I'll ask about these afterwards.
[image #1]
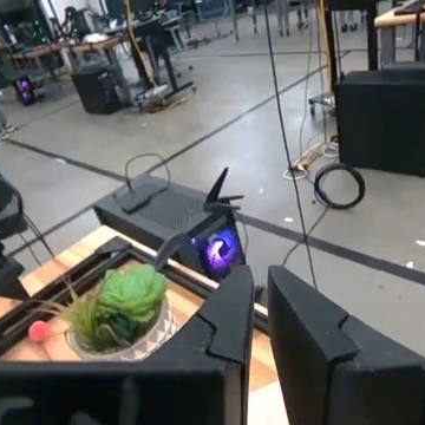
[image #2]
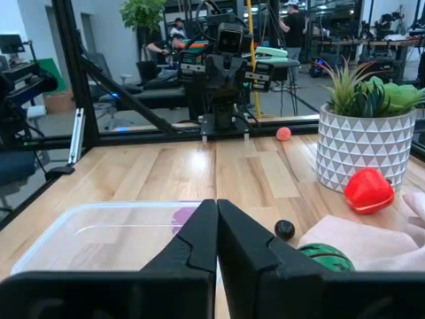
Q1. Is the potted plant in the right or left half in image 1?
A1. Left.

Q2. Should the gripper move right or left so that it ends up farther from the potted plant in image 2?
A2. Left.

